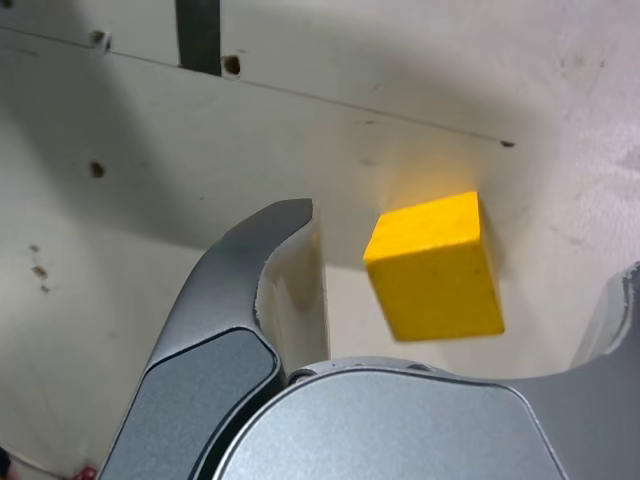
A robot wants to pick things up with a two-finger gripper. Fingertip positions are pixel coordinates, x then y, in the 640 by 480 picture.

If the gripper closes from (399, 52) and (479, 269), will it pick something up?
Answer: No

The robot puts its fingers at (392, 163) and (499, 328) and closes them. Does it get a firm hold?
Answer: Yes

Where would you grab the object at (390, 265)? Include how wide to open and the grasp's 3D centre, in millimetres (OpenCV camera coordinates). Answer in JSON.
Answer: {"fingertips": [[366, 291], [529, 212]], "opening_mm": 75, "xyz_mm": [50, 7, 161]}

